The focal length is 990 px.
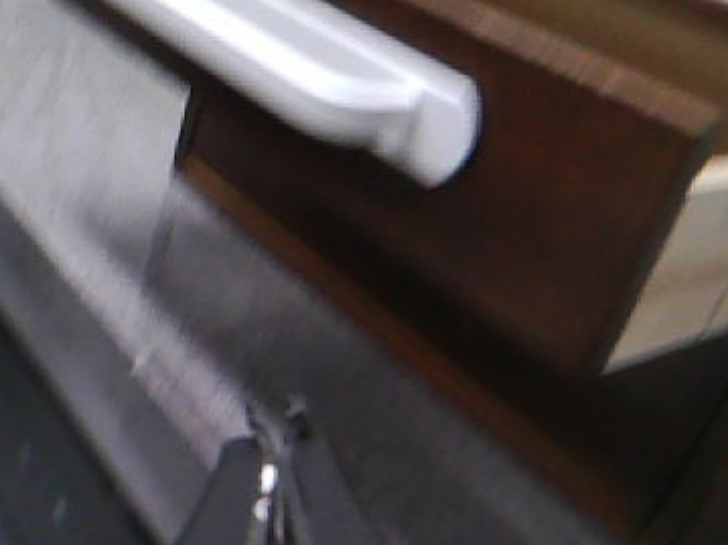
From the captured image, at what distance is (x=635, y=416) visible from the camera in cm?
37.8

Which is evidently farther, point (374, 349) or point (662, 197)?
point (374, 349)

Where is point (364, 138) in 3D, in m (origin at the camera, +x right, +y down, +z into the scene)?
(0.000, -0.040, 0.293)

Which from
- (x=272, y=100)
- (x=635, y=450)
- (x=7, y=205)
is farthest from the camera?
(x=7, y=205)

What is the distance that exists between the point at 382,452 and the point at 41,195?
231 mm

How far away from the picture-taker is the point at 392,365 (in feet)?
1.527

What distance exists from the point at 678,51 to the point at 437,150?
13.1 centimetres

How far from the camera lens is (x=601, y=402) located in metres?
0.389

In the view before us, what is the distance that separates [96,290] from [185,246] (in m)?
0.071

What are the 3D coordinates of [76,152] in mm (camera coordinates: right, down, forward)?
(-166, -69, 560)

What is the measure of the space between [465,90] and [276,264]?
25.6 cm

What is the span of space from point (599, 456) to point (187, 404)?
0.161m

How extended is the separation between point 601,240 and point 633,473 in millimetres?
155

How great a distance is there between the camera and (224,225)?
538 mm

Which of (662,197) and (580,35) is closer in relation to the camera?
(662,197)

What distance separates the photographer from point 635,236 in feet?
0.819

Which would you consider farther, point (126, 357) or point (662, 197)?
point (126, 357)

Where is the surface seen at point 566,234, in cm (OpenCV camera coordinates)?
(5.2, -1.0, 26.2)

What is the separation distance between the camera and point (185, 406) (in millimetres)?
394

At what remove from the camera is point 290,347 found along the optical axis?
453 millimetres

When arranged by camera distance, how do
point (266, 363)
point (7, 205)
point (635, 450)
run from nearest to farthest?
point (635, 450)
point (266, 363)
point (7, 205)

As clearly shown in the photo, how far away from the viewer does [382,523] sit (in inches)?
14.56

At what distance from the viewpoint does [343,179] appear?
0.319 m
